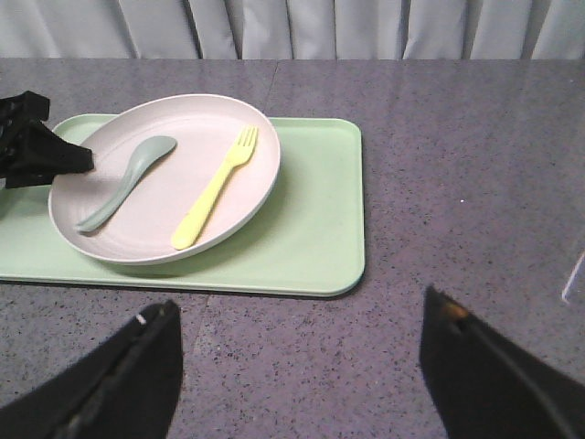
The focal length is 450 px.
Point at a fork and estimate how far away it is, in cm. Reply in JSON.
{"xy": [186, 233], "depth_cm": 42.2}
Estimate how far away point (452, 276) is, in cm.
38.0
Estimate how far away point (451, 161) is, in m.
0.500
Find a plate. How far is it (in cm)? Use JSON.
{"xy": [206, 123], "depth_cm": 52.8}
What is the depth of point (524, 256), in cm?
39.3
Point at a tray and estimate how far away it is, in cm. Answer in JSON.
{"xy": [299, 247], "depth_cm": 40.9}
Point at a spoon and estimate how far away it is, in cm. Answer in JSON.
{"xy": [155, 146], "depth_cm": 51.5}
